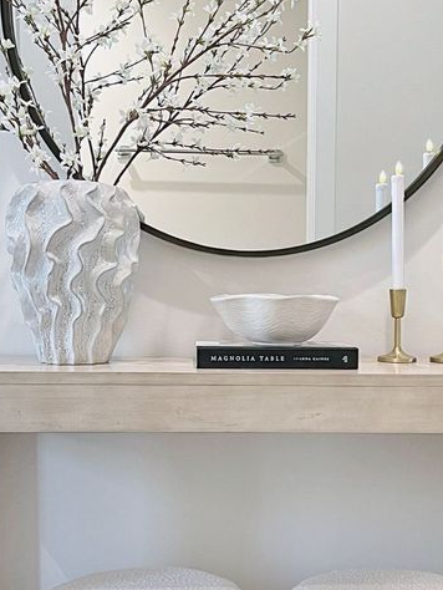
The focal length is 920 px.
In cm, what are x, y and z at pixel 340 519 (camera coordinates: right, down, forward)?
(23, 44, 177)

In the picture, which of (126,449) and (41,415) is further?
(126,449)

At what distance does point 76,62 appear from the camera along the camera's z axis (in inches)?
60.8

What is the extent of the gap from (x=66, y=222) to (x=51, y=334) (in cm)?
18

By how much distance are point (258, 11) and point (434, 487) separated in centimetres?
97

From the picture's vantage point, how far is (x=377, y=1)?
1.77 meters

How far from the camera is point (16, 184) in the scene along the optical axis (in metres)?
1.76

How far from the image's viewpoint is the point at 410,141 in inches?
69.3

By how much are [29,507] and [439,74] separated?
45.0 inches

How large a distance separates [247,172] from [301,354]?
45 cm

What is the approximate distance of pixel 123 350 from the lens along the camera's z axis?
1764mm

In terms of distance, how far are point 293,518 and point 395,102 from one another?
0.83 metres

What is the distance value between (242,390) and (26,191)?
0.46 m

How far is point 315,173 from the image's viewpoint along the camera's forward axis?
5.77 feet

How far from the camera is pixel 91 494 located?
1763mm

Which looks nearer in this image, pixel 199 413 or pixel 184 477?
pixel 199 413

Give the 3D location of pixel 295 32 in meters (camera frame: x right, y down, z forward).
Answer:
(0.14, -0.49, 1.76)

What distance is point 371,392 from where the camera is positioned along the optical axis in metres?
1.38

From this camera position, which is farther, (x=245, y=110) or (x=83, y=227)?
(x=245, y=110)

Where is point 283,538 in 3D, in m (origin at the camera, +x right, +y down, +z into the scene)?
(0.12, 0.48, 1.76)

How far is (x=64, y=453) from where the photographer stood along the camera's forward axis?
176 cm
